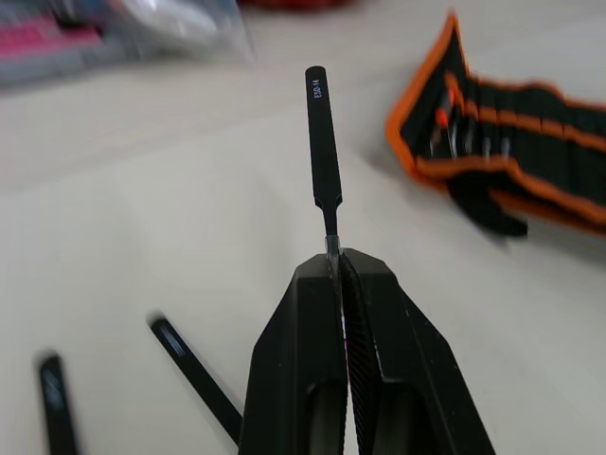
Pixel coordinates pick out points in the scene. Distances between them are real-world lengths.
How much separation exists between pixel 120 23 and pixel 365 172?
22.7 cm

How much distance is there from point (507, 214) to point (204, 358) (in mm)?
174

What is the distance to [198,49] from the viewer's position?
31.2 cm

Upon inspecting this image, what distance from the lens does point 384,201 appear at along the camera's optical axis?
209 millimetres

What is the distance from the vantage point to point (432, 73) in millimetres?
247

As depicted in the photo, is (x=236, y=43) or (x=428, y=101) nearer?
(x=428, y=101)

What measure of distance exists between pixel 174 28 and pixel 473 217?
0.869 feet

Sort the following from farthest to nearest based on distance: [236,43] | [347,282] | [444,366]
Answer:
[236,43]
[347,282]
[444,366]

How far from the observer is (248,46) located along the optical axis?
0.321 m

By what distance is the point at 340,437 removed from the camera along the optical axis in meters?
0.060

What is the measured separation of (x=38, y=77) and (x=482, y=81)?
34.2 centimetres

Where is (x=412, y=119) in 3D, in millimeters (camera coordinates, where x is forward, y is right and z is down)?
(229, 68, -65)

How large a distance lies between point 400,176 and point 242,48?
0.189 meters

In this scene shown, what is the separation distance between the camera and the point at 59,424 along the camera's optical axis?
5.07 inches

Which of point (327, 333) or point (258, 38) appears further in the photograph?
point (258, 38)

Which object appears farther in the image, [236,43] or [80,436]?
[236,43]

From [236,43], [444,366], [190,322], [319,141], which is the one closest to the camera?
[444,366]

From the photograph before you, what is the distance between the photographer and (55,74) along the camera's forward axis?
0.913ft

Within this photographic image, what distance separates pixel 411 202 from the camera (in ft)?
0.687

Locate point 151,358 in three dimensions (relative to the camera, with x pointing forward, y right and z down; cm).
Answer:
(14.5, -5.9, 5.2)

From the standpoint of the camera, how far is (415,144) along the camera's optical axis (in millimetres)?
225

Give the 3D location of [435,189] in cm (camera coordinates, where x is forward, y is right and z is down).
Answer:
(21.7, 7.8, -2.1)

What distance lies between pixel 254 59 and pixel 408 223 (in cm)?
19.8
